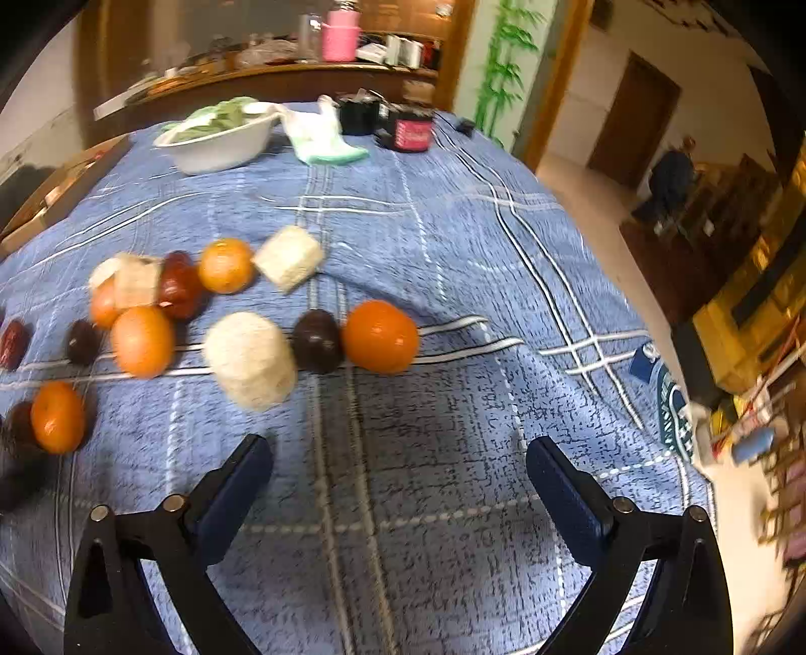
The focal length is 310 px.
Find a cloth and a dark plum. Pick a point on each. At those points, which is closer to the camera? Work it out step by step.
Cloth: at (322, 135), depth ≈ 26.8 cm
Dark plum: at (317, 340), depth ≈ 12.5 cm
Compare the depths: 12.5 < 26.8
Answer: dark plum
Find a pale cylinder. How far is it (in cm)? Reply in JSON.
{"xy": [250, 359], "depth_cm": 10.3}
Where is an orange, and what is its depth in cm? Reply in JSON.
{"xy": [381, 336], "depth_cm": 12.0}
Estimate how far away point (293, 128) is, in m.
0.250
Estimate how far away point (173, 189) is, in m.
0.220
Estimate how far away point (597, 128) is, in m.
2.434
